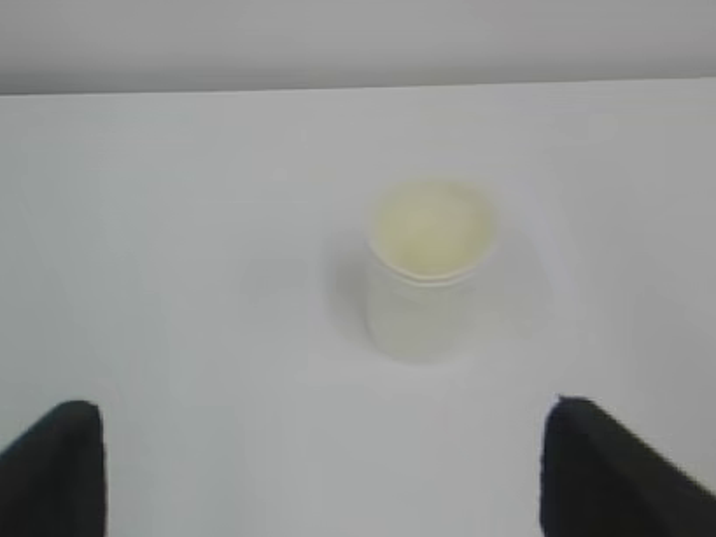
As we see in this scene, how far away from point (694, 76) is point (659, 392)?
0.342 metres

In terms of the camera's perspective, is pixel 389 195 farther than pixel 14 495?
Yes

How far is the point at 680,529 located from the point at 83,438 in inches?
2.71

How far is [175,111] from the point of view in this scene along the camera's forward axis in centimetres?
61.7

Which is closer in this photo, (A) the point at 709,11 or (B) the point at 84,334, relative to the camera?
(B) the point at 84,334

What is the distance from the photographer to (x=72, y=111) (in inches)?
24.06

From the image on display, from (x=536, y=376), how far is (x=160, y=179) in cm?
27.3

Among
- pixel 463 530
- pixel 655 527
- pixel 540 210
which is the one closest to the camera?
pixel 655 527

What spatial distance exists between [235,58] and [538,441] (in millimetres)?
369

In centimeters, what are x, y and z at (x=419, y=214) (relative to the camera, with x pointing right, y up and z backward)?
(3.4, 3.0, -47.9)

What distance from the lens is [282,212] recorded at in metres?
0.556

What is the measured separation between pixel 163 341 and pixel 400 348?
133mm

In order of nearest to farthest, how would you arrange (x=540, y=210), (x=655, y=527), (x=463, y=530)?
1. (x=655, y=527)
2. (x=463, y=530)
3. (x=540, y=210)

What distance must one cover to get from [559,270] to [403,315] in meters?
0.137

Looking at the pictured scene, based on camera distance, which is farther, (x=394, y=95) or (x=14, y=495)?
(x=394, y=95)

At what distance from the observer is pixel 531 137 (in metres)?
0.623

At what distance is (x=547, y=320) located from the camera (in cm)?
51.0

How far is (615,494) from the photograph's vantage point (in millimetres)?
96

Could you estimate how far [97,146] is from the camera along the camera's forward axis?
1.930 feet

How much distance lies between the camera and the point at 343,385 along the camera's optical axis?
470mm

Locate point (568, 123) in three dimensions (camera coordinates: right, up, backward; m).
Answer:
(0.153, 0.106, -0.636)

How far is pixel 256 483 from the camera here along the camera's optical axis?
0.429 metres

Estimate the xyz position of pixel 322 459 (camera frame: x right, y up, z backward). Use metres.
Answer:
(-0.018, -0.097, -0.440)
